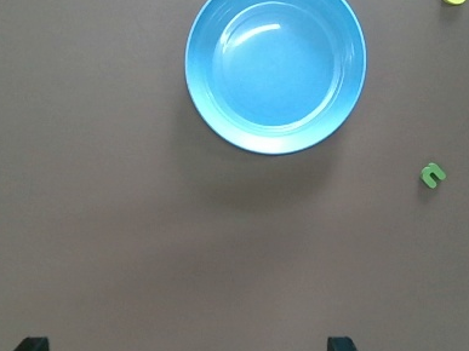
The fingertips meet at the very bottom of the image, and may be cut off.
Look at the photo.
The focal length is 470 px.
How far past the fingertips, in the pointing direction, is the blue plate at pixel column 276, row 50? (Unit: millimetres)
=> 374 millimeters
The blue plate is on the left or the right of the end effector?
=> Right
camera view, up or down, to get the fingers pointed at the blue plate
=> Up
